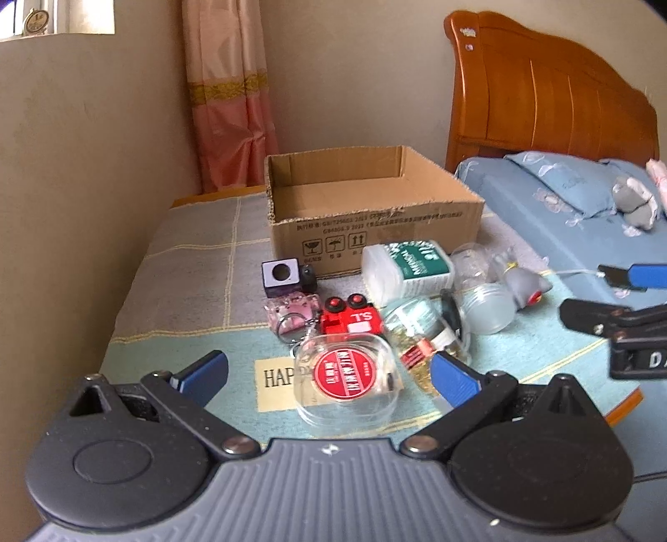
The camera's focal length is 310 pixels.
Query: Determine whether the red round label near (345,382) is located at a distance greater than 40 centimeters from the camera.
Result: no
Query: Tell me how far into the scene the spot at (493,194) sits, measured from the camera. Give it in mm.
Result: Its depth is about 851 millimeters.
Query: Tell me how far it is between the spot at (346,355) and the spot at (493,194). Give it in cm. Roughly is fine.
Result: Close to 86 centimeters.
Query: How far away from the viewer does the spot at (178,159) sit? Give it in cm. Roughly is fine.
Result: 68 centimeters, roughly.
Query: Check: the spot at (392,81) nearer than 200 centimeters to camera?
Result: yes
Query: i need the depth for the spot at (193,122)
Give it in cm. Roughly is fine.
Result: Estimated at 75 centimeters.
